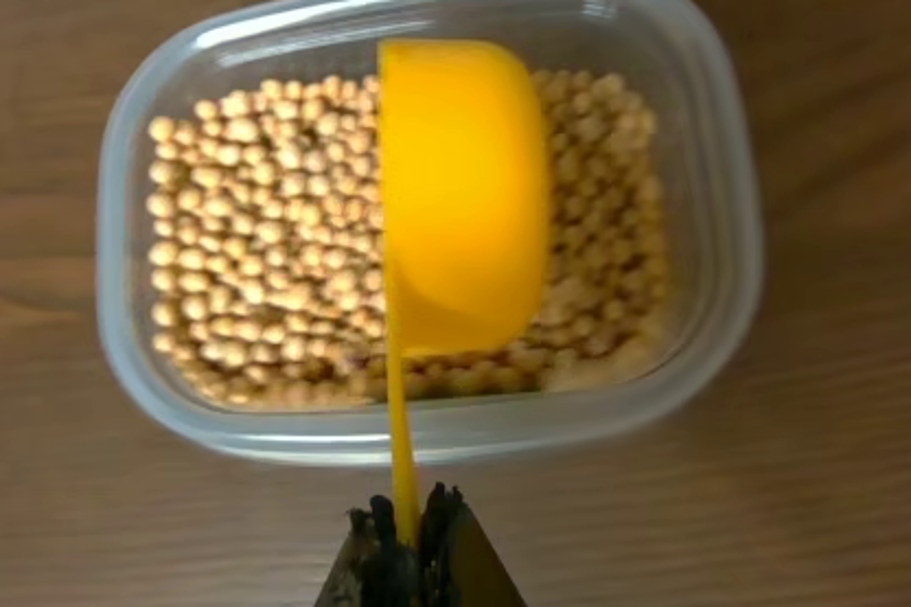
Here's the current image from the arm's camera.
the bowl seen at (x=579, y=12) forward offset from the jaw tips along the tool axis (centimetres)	12.6
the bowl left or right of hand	right
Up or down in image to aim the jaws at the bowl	up
